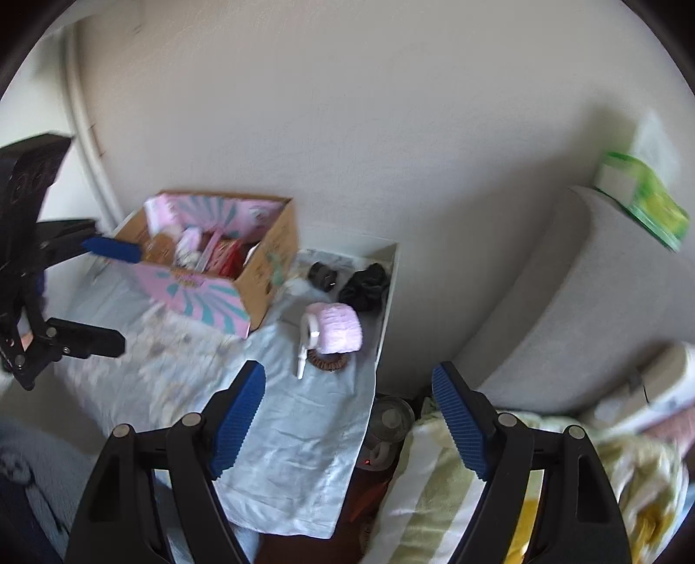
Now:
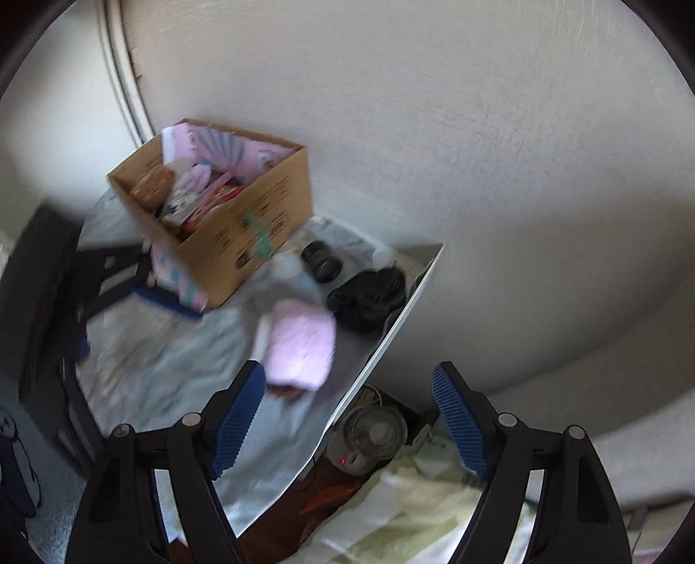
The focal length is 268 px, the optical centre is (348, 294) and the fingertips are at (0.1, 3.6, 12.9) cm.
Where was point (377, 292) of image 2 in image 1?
[372, 279]
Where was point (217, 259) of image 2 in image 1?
[256, 289]
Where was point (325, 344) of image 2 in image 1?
[354, 319]
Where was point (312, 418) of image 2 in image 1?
[361, 375]
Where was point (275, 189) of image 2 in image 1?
[282, 232]
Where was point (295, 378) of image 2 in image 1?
[345, 346]
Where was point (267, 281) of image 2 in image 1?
[288, 300]
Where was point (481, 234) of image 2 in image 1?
[420, 228]
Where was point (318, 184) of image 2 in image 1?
[300, 225]
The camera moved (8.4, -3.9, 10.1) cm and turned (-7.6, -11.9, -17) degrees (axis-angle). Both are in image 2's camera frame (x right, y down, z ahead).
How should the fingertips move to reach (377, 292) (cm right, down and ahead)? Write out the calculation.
Same point in image 1: (372, 279)
Lens distortion: small
Corrected for the turn = (372, 279) rotated by (7.6, 11.9, 17) degrees = (439, 259)
Disparity in x = 439 - 377 = 62 px
Pixels from centre = 439 - 348 = 91 px
Depth = (focal length * move right - pixels from centre * move ahead) / disparity = (268 * 8.4 - 91 * 10.1) / 62 = (2251.2 - 919.1) / 62 = 1332.1 / 62 = 21.5 cm
Right of the camera = (x - centre x) * depth / focal length = (377 - 348) * 21.5 / 268 = 2.3 cm
Down from the camera = (y - centre y) * depth / focal length = (292 - 294) * 21.5 / 268 = -0.2 cm
From the fingertips = (right, down, depth) - fingertips = (2.3, -0.2, 21.5) - (0.1, 3.6, 12.9) = (2.2, -3.8, 8.6) cm
Is that point where the fingertips would close? no
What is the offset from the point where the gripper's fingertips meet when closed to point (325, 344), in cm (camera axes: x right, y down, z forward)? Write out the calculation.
Same point in image 1: (354, 319)
Lens distortion: small
Corrected for the turn = (354, 319) rotated by (7.6, 11.9, 17) degrees = (407, 293)
Disparity in x = 407 - 325 = 82 px
Pixels from centre = 407 - 348 = 59 px
Depth = (focal length * move right - pixels from centre * move ahead) / disparity = (268 * 8.4 - 59 * 10.1) / 82 = (2251.2 - 595.9) / 82 = 1655.3 / 82 = 20.2 cm
Right of the camera: about -1.8 cm
Down from the camera: about 3.9 cm
From the fingertips = (right, down, depth) - fingertips = (-1.8, 3.9, 20.2) - (0.1, 3.6, 12.9) = (-1.9, 0.3, 7.3) cm
Is that point where the fingertips would close? no
